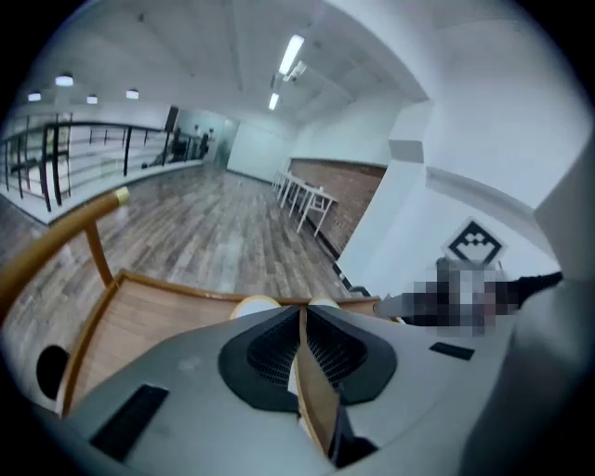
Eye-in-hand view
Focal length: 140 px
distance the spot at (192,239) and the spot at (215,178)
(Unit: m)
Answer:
That's roughly 3.148 meters.
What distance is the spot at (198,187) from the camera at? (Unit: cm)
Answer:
Looks like 243.4 centimeters.
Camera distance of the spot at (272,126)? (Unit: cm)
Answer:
I'd say 418.7 centimeters.
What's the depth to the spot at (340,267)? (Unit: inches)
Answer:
Estimated at 65.9 inches.
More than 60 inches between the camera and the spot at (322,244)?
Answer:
Yep
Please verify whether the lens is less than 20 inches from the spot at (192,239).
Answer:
Nope
